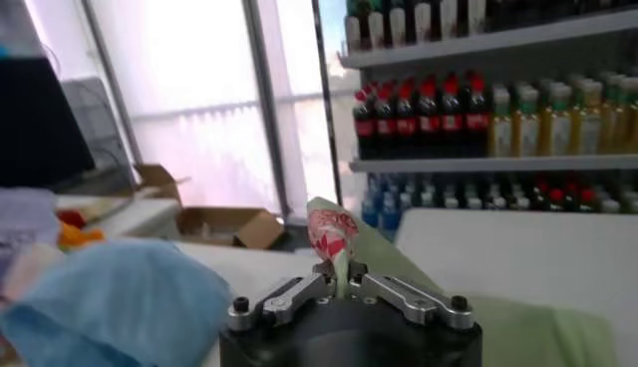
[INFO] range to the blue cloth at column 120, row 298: 35 centimetres
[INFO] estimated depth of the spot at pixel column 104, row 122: 229 centimetres
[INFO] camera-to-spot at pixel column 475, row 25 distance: 93 centimetres
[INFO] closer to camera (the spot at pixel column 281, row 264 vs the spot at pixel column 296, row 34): The spot at pixel column 281, row 264
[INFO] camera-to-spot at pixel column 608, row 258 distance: 42 centimetres
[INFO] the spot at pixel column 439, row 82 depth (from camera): 125 centimetres
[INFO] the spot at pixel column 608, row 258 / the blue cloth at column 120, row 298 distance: 59 centimetres
